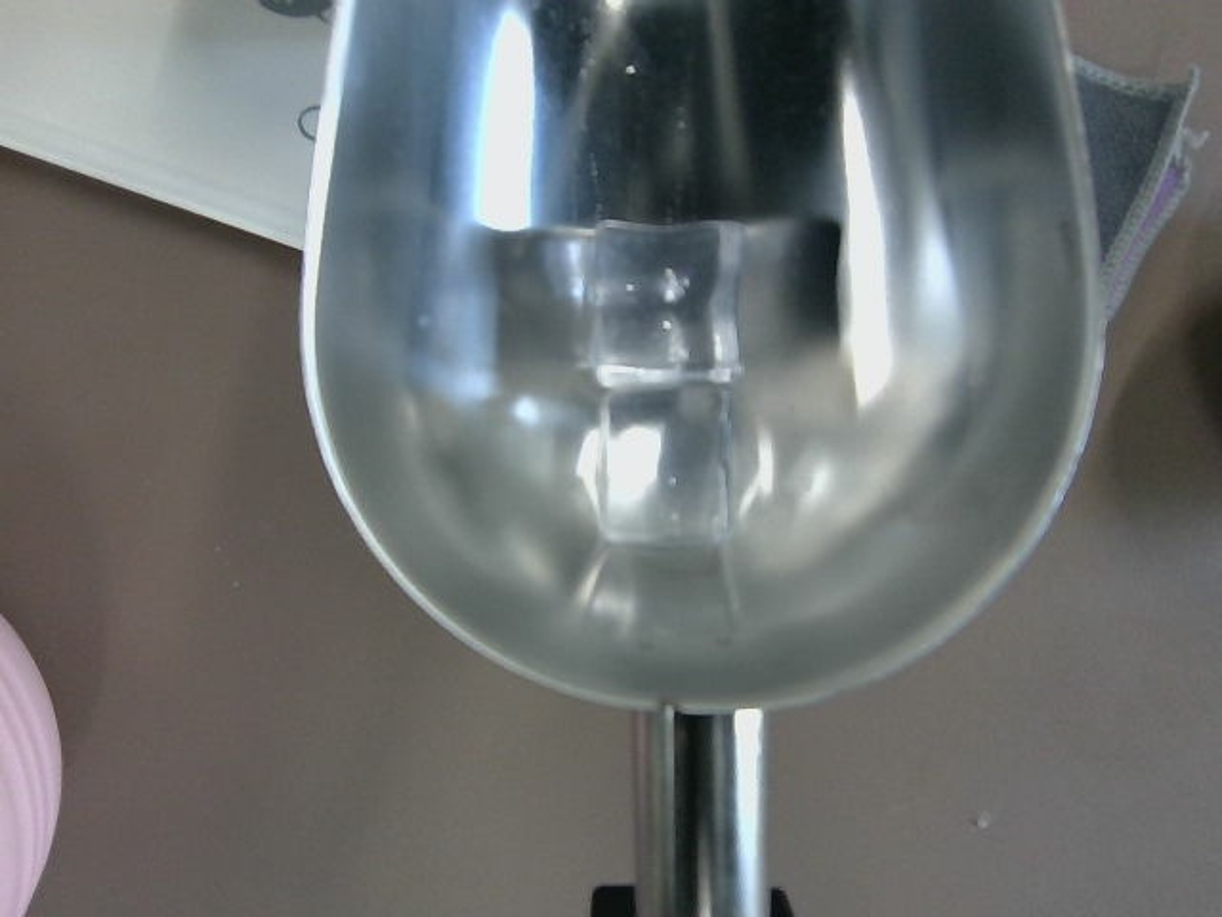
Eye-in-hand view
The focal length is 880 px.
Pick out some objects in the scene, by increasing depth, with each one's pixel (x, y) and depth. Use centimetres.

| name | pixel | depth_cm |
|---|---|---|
| pink bowl | [29, 738] | 27.9 |
| white board | [197, 106] | 30.3 |
| gray cloth | [1138, 138] | 30.6 |

